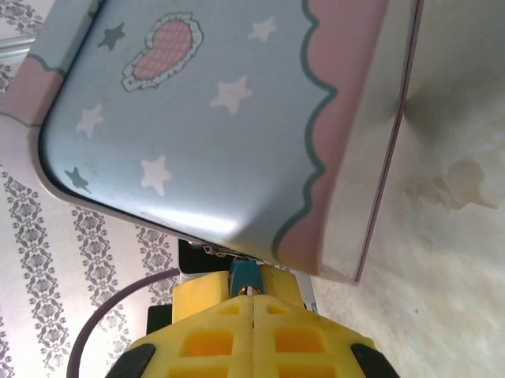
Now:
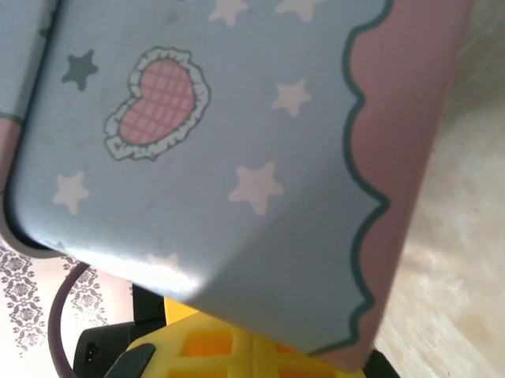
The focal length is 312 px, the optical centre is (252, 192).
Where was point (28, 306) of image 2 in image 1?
[55, 327]
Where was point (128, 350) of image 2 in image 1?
on the gripper
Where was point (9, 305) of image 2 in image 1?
[36, 327]
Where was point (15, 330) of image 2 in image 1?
[42, 351]
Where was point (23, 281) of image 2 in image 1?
[49, 302]
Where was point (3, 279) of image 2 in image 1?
[31, 301]
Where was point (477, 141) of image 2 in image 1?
out of view
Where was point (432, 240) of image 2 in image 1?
[492, 304]
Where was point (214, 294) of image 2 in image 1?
moved
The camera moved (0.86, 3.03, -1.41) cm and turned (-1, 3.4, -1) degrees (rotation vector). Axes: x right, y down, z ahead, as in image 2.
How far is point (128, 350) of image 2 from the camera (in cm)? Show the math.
In image 1: it moves with the camera, so can't triangulate
Depth by eye ≈ 6.3 cm
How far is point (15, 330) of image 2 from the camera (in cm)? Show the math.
In image 1: (42, 351)
Lens distortion: small
Without the rotation = (42, 351) rotated by (1, -3.4, 1) degrees = (13, 347)
Disparity in y = 347 - 330 = 17 px
Pixels from centre = 347 - 192 = 155 px
Depth = (focal length × move down - pixels from centre × move ahead) / disparity = (312 × 3.03 - 155 × (-1.41)) / 17 = (945.36 - (-218.55)) / 17 = 1163.91 / 17 = 68.5 cm
